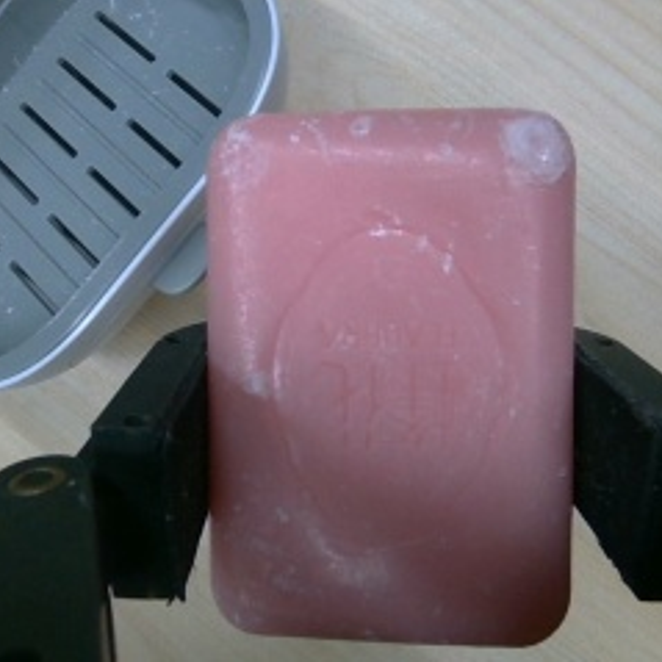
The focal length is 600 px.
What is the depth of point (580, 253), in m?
0.19
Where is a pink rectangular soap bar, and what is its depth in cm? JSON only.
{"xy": [391, 214], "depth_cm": 7.8}
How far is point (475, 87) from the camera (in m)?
0.19
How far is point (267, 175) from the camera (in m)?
0.08
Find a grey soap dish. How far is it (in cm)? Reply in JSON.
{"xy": [15, 139], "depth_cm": 16.7}
